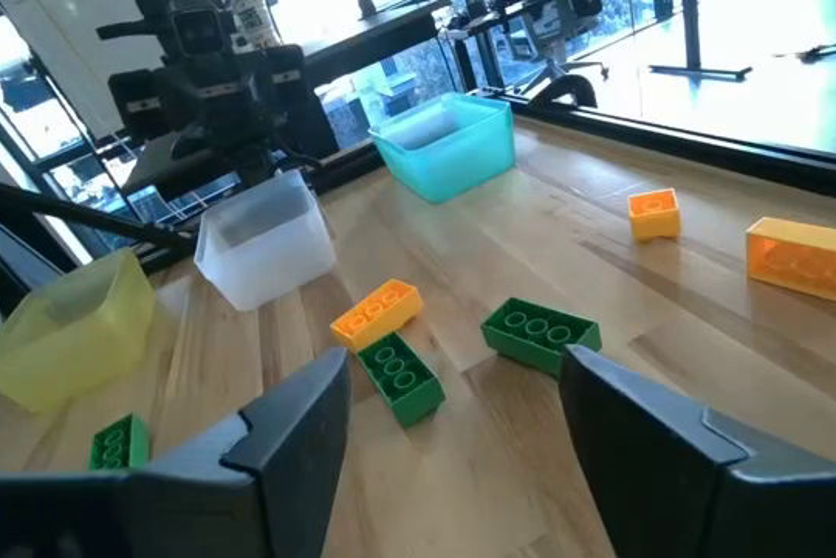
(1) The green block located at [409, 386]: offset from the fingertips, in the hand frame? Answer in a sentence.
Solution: You'd move 0.5 inches to the left, 4.2 inches down and 6.2 inches forward.
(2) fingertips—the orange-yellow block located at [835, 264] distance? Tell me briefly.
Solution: Looks like 10.0 inches.
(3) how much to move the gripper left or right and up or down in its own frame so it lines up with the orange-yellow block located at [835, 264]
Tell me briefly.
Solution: Shift 8.1 inches to the right and 1.0 inches down.
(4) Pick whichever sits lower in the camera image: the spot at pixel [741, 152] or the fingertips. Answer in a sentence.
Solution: In the camera image, the fingertips appear lower than the spot at pixel [741, 152].
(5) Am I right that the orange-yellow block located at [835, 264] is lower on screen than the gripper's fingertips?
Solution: No.
